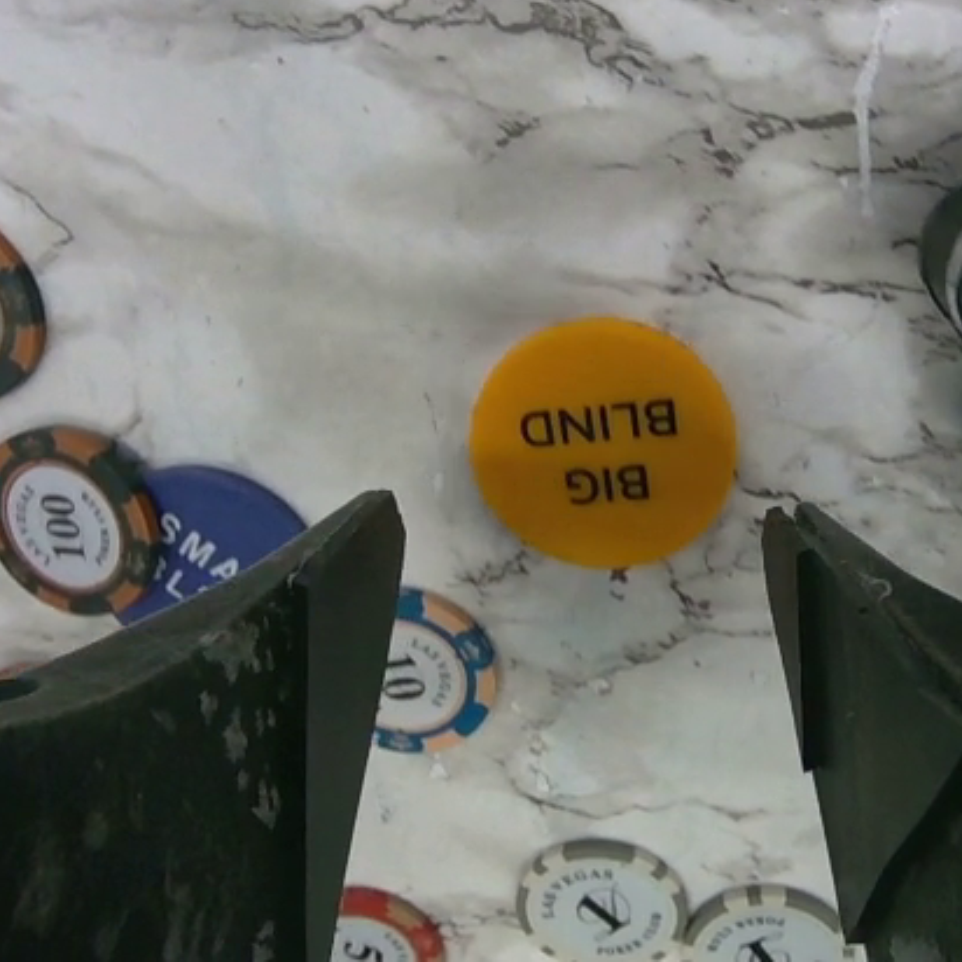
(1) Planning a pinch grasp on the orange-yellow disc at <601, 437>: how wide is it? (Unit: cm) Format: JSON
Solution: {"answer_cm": 4.9}
